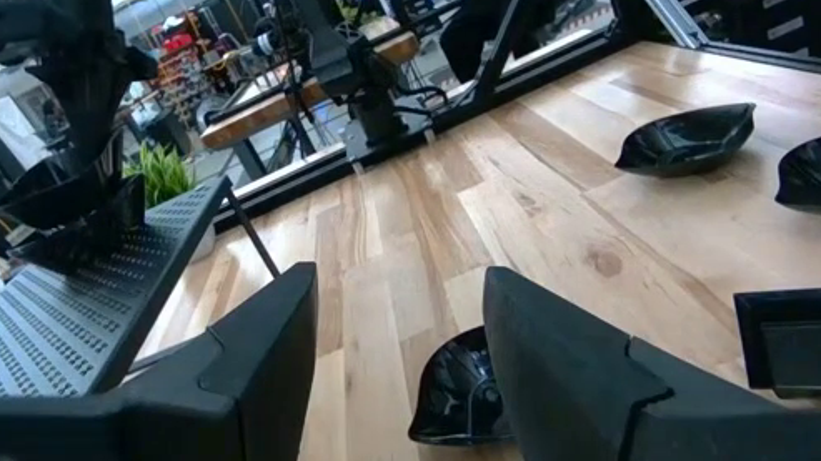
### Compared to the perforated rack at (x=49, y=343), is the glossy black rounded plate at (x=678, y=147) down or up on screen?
up

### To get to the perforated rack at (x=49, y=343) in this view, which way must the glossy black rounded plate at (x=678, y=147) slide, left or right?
left

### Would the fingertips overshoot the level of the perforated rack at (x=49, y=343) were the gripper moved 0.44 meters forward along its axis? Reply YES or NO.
YES

